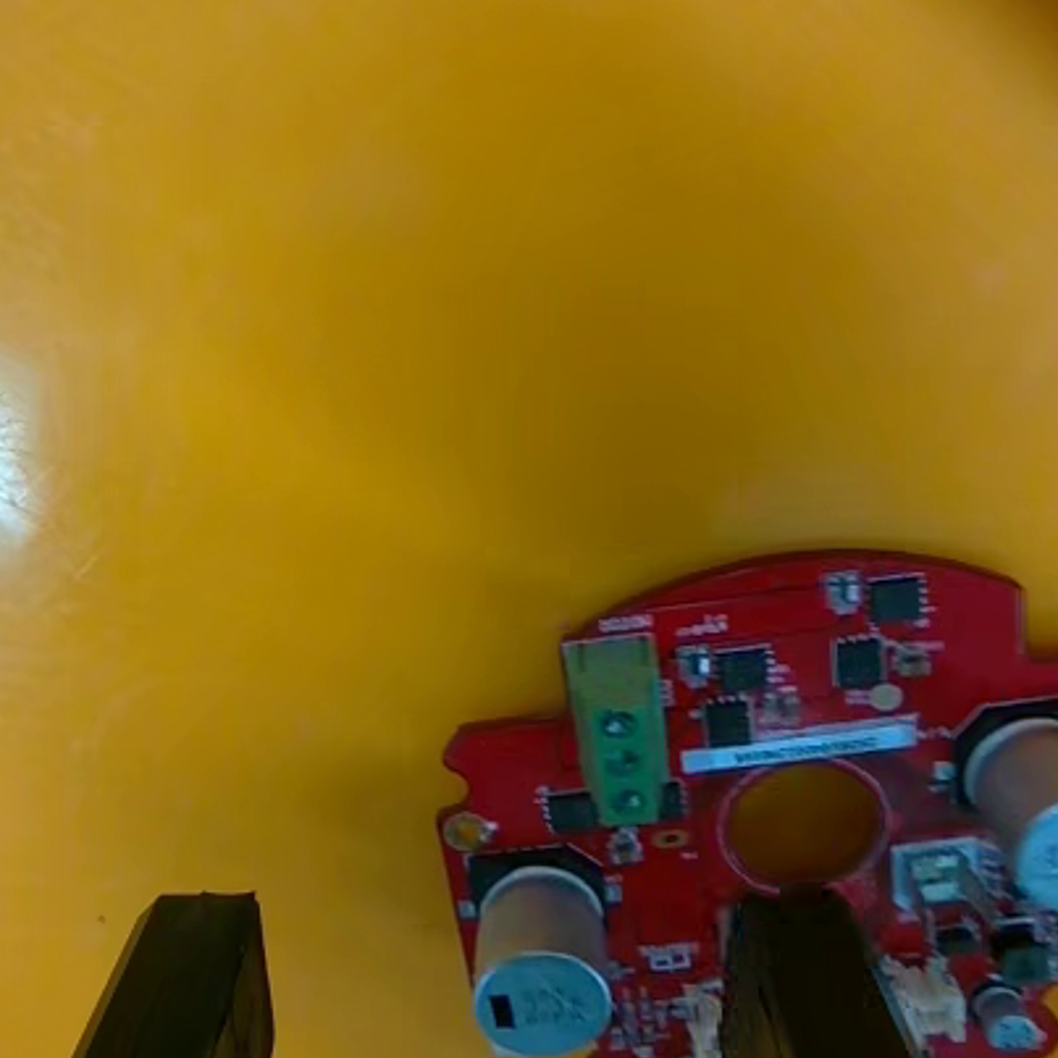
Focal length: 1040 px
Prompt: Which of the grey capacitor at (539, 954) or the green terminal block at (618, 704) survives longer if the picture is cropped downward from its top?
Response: The grey capacitor.

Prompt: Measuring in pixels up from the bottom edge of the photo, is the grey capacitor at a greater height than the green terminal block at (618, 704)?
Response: No.

